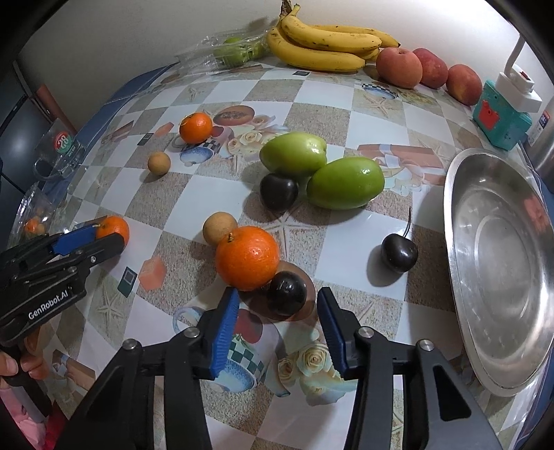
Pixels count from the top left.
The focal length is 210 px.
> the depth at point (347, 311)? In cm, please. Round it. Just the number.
9
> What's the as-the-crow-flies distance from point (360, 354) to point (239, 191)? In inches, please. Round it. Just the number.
6
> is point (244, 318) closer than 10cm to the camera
no
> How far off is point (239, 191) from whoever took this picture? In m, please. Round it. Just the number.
0.17
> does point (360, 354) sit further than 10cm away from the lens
no
